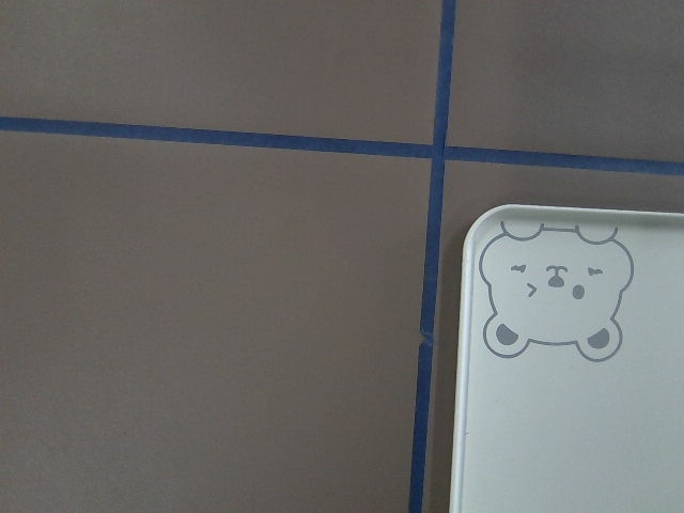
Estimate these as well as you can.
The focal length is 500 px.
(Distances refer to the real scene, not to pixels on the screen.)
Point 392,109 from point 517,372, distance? 21.2 centimetres.
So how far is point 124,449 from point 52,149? 22.3 centimetres.
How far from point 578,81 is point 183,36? 28.9 centimetres.
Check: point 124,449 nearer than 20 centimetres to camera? Nope.
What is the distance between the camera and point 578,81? 36.2 centimetres.
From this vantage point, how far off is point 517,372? 36.2 centimetres.
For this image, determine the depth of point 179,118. 35.8 centimetres.
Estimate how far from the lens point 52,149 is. 35.7 centimetres.
